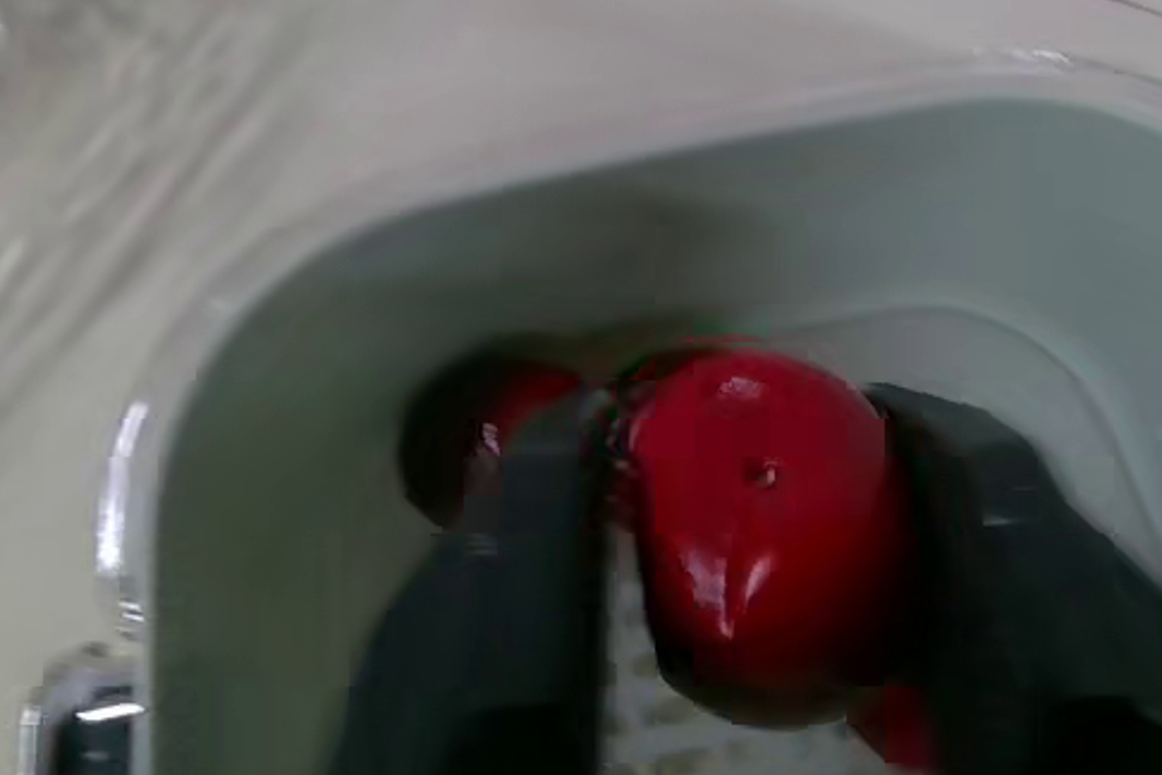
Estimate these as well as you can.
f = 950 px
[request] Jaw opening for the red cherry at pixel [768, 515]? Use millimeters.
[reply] Approx. 22 millimeters.
